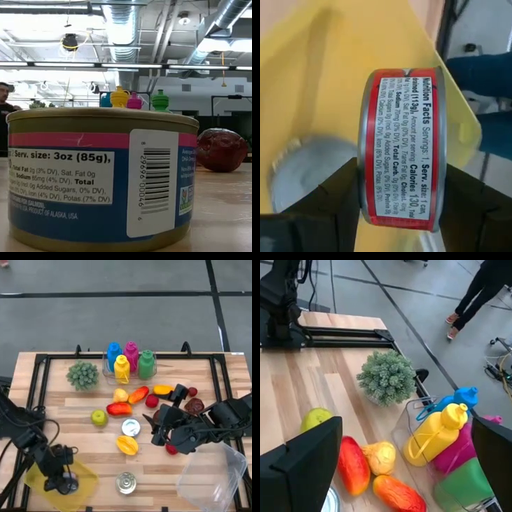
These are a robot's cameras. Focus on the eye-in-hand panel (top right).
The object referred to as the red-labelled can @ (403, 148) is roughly 7 centimetres long.
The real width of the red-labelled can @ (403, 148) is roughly 3 centimetres.
